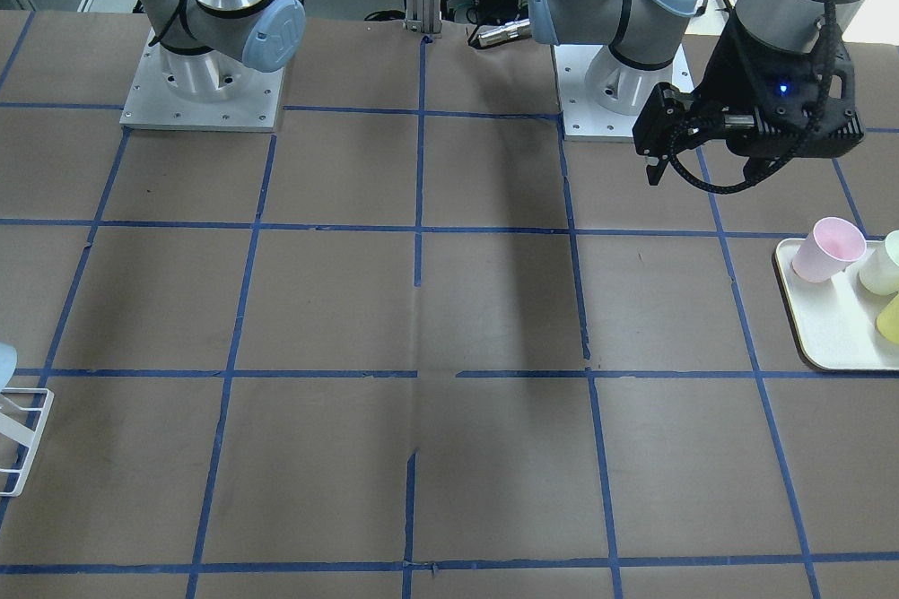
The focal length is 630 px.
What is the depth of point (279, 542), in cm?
74.0
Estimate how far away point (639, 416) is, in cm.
83.8
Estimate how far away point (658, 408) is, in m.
0.844
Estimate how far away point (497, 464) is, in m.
0.800
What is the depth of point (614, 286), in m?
0.939
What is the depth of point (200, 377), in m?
0.835
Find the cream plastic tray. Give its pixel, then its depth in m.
(833, 320), 0.921 m
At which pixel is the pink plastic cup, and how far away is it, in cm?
(833, 243), 94.0 cm
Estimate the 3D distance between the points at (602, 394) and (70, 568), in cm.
67.6
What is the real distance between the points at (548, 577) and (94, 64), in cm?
112.3
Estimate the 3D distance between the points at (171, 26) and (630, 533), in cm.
95.9
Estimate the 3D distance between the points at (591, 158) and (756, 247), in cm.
29.9
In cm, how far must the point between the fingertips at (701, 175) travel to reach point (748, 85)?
14.0
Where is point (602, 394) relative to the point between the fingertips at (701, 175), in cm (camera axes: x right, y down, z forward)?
-3.3, 25.4, 27.1
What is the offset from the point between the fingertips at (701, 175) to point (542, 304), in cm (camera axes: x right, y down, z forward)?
-10.7, 13.2, 33.3
